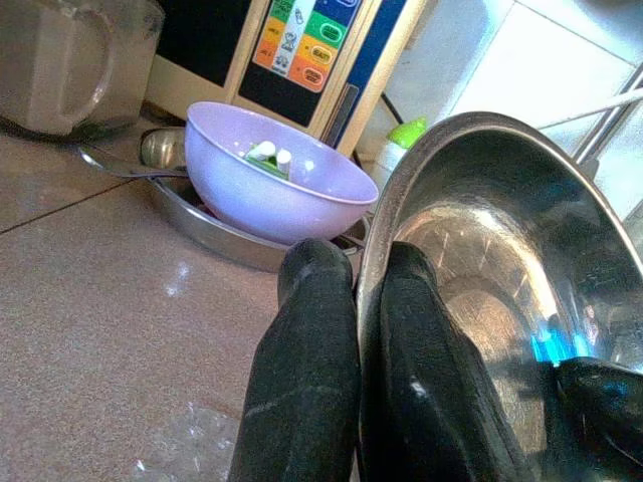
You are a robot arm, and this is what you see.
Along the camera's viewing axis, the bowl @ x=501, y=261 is 16.8 centimetres out.
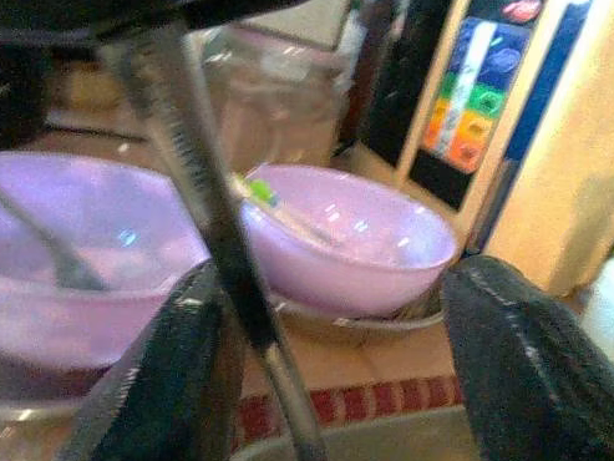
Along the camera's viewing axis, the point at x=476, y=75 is 36.2 centimetres out.
